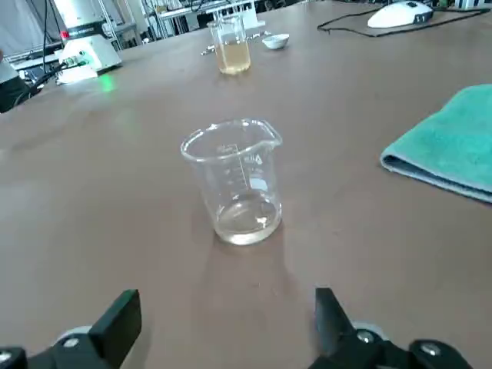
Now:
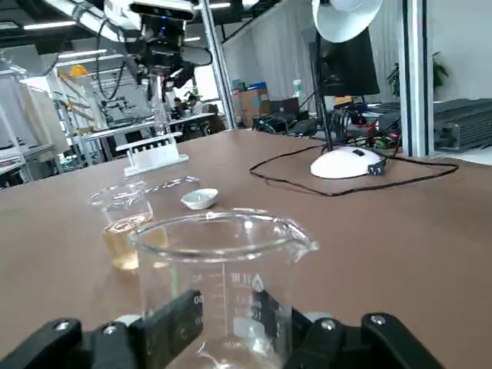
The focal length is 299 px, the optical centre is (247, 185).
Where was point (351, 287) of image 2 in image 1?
[363, 69]
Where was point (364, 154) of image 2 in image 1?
[416, 6]
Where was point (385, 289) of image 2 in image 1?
[382, 68]
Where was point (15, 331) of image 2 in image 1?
[176, 92]
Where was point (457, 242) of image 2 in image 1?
[445, 50]
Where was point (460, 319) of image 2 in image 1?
[414, 73]
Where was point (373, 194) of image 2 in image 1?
[409, 34]
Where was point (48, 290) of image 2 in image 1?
[184, 82]
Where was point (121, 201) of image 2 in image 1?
[228, 25]
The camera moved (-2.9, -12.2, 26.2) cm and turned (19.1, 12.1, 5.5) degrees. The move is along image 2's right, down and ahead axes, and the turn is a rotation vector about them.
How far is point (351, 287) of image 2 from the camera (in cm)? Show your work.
Match in image 1: (363, 69)
Lens distortion: small
With the camera's turn undone = (363, 69) rotated by (-19.1, -12.1, -5.5) degrees = (284, 171)
Parallax in y = 171 - 287 = -116 px
Pixels from centre = 171 - 185 = -14 px
Depth = (focal length · move down - pixels from centre · move ahead) / parallax = (299 · (-12.2) - (-14) · 26.2) / (-116) = (-3647.8 - (-366.8)) / (-116) = -3281 / (-116) = 28.3 cm
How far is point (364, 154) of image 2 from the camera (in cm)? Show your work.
Match in image 1: (416, 6)
Lens distortion: small
With the camera's turn undone = (416, 6) rotated by (-19.1, -12.1, -5.5) degrees = (316, 122)
Parallax in x = 316 - 364 = -48 px
Pixels from centre = 316 - 247 = 69 px
Depth = (focal length · move right - pixels from centre · move ahead) / parallax = (299 · (-2.9) - 69 · 26.2) / (-48) = (-867.1 - 1807.8) / (-48) = -2674.9 / (-48) = 55.7 cm
